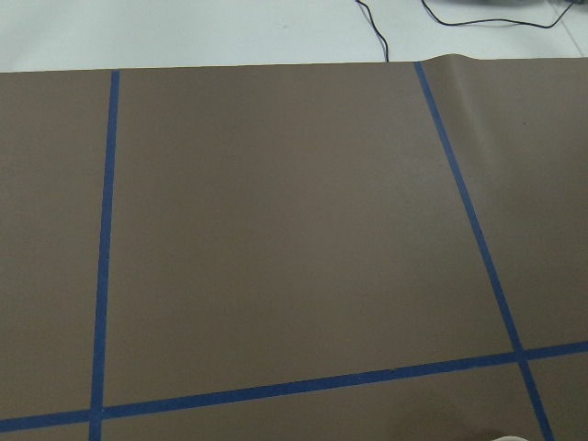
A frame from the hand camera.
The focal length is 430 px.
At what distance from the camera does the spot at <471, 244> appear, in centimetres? Estimated at 47.3 cm.
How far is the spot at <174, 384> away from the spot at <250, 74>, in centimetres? It's about 37.9 cm.
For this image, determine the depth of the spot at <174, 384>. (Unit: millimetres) Close to 381 mm.
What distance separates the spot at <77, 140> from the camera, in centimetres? The depth is 48.2 cm.
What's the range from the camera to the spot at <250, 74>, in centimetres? It's about 55.1 cm away.
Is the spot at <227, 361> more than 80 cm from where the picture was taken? Nope
